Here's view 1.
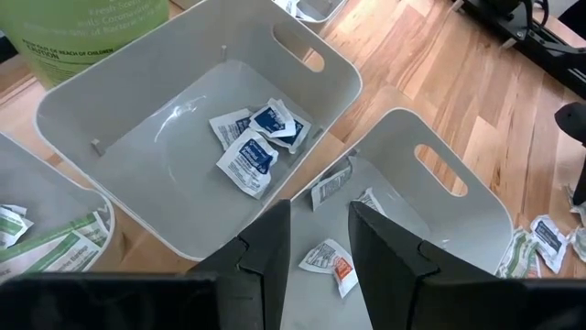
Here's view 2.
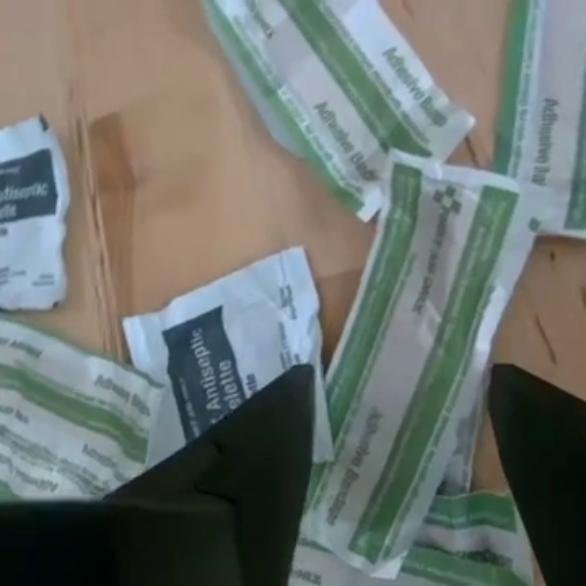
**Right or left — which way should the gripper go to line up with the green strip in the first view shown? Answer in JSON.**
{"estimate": "left"}

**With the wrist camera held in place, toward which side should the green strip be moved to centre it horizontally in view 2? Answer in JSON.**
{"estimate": "right"}

